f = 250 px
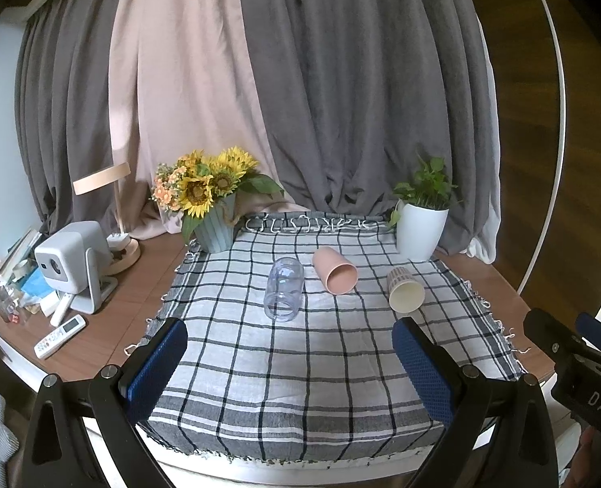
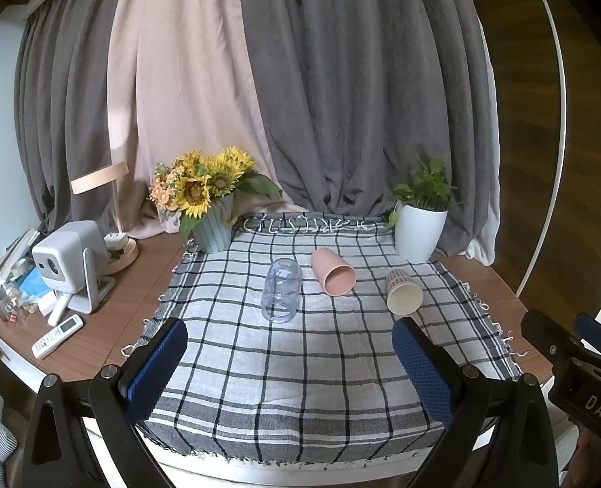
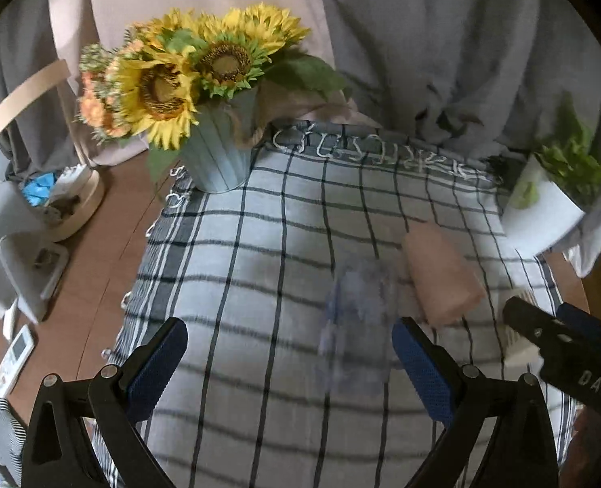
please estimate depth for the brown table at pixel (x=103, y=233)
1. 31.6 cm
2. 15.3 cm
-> 1. 31.6 cm
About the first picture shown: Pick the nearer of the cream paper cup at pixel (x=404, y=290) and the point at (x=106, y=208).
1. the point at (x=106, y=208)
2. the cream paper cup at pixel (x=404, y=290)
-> 2. the cream paper cup at pixel (x=404, y=290)
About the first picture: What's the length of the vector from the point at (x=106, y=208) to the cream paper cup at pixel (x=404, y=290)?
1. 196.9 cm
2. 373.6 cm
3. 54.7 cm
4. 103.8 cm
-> 4. 103.8 cm
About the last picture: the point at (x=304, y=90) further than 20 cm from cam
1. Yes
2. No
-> 1. Yes
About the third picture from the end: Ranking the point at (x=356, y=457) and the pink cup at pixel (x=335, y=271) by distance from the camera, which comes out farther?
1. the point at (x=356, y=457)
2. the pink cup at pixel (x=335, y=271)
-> 2. the pink cup at pixel (x=335, y=271)
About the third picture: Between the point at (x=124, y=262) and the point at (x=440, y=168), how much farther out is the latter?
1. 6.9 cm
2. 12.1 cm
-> 2. 12.1 cm
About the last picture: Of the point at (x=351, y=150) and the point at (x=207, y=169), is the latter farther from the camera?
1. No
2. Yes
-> 1. No
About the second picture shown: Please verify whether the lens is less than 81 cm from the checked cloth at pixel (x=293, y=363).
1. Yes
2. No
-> 1. Yes
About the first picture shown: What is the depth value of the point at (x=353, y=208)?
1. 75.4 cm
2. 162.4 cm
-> 1. 75.4 cm
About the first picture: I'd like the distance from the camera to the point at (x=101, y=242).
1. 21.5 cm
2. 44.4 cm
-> 2. 44.4 cm
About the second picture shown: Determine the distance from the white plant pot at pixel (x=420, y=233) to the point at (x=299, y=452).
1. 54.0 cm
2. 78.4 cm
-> 1. 54.0 cm
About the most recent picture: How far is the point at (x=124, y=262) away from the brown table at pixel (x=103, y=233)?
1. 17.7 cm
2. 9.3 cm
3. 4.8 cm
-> 2. 9.3 cm
